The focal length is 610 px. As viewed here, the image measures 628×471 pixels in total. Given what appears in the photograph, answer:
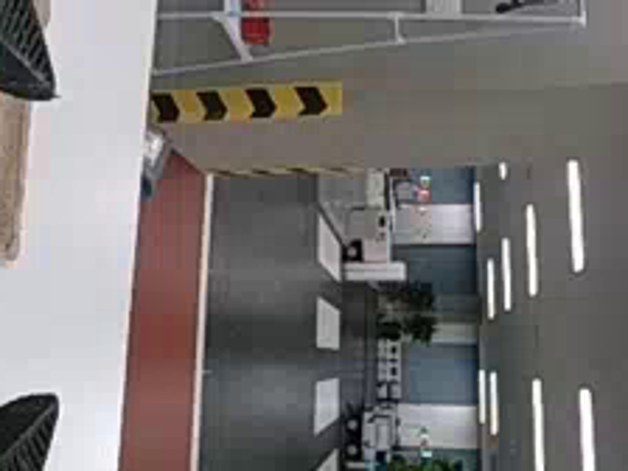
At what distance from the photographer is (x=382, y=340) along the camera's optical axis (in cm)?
1524.5

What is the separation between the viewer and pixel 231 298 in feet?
12.005

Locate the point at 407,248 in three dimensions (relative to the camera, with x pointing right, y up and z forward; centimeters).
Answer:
(236.9, -32.6, 1556.2)

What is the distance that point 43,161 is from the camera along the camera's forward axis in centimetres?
42.0

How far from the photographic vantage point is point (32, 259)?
1.327 ft

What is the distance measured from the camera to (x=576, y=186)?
627.1cm

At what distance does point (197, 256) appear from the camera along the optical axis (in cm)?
312.7

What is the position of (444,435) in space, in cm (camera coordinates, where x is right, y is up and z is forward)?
(312.8, -483.7, 1467.0)

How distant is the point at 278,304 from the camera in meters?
4.902

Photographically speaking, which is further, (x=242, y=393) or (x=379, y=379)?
(x=379, y=379)

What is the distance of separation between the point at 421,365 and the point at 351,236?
715.6cm

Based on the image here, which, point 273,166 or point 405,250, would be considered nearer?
point 273,166

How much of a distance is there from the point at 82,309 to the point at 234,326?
328.9cm

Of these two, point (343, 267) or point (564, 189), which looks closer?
point (564, 189)

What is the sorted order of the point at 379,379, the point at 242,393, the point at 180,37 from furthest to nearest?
1. the point at 379,379
2. the point at 242,393
3. the point at 180,37

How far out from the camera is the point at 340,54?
2175 millimetres

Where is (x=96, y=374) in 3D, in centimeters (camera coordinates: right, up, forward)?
(-17.4, -11.1, 47.9)

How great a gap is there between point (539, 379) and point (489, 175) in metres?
5.745

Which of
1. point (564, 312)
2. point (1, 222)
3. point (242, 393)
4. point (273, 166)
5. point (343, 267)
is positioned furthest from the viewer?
point (343, 267)

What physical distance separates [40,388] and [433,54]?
1.973m

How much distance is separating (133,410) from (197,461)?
832 mm

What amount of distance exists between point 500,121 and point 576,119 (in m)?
0.271

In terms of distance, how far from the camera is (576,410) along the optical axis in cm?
631.3
